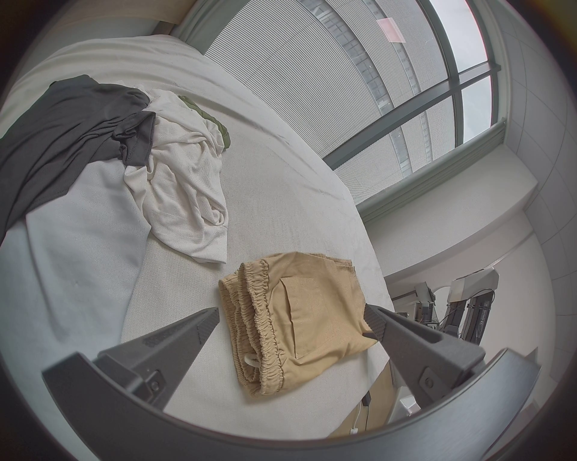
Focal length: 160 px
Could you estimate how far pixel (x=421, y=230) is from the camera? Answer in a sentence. Pixel (x=421, y=230) sits about 60.3 inches away.
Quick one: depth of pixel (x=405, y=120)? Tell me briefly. Roughly 37.7 inches.
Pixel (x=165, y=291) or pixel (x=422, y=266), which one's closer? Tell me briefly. Closer: pixel (x=165, y=291)
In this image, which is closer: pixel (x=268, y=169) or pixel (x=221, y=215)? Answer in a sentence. Pixel (x=221, y=215) is nearer.
